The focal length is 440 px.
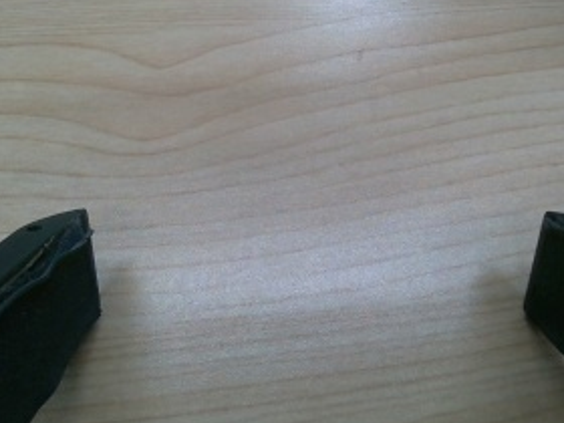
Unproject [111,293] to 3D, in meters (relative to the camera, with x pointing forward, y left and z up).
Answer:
(0.100, 0.040, -0.019)

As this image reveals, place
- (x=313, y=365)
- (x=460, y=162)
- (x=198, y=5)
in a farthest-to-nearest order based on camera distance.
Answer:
1. (x=198, y=5)
2. (x=460, y=162)
3. (x=313, y=365)

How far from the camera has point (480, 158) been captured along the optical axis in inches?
4.69

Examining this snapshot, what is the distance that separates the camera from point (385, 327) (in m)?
0.099

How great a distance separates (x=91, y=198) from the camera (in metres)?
0.110

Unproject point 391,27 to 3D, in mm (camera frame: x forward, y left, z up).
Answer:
(138, -34, 57)

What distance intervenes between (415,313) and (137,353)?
63mm

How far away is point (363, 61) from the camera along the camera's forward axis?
0.433 feet

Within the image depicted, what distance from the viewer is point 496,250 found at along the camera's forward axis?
0.108m

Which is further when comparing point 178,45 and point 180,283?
point 178,45

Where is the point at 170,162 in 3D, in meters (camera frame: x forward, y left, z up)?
(0.115, 0.030, 0.013)

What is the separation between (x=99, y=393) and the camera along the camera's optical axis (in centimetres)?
9.1

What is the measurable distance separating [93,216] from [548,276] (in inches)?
3.94

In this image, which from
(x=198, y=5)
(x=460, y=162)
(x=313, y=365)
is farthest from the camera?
(x=198, y=5)

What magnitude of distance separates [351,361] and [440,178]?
0.053 m

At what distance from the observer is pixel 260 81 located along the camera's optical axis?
127 mm

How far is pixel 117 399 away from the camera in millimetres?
91

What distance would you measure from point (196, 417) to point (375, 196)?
67 mm

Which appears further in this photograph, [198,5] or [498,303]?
[198,5]

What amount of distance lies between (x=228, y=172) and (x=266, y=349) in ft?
0.151

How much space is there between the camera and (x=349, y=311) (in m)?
0.101

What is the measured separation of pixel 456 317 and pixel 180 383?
64 millimetres

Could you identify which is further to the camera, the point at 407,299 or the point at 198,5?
the point at 198,5
